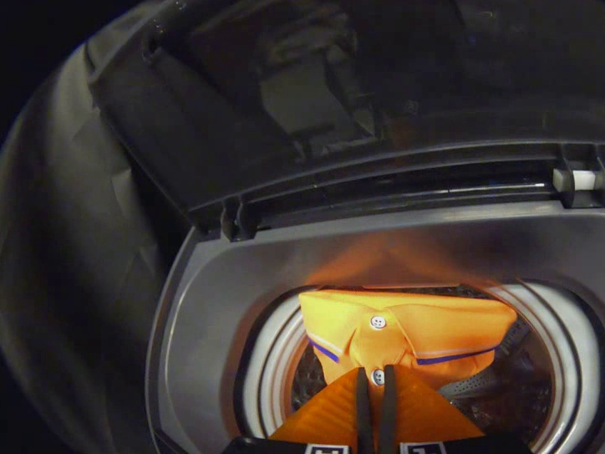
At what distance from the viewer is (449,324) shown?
0.428 ft

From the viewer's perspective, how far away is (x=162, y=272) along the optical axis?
578mm

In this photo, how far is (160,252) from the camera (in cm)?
58.1

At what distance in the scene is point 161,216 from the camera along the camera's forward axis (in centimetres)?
58.9
